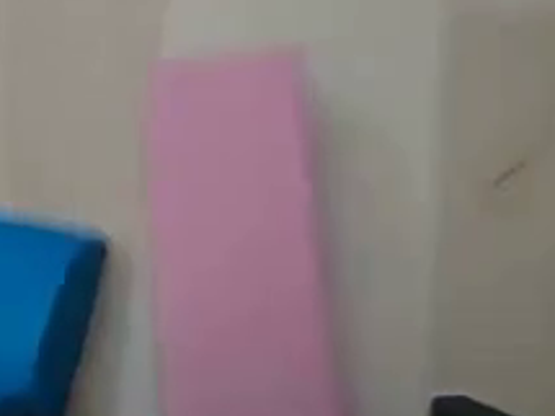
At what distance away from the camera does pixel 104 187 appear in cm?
13.7

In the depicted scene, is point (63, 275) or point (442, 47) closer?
point (63, 275)

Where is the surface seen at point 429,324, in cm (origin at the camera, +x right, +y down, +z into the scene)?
(2.2, 1.8, 13.0)

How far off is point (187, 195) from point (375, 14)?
4.7cm

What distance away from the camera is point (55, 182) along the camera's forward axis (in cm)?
13.7

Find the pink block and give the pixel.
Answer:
[243, 308]

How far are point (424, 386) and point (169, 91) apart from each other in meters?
0.06

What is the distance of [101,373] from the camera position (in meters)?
0.13

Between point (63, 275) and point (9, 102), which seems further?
point (9, 102)

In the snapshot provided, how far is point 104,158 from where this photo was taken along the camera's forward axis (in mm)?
139

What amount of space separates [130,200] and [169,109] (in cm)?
1.7

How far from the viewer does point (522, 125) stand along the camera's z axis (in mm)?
141

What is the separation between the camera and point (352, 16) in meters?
0.15

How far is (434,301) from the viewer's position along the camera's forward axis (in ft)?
0.43

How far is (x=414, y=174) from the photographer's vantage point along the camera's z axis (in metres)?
0.14

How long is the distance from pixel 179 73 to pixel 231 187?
21 millimetres

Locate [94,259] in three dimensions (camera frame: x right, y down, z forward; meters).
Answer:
(-0.028, 0.008, 0.126)
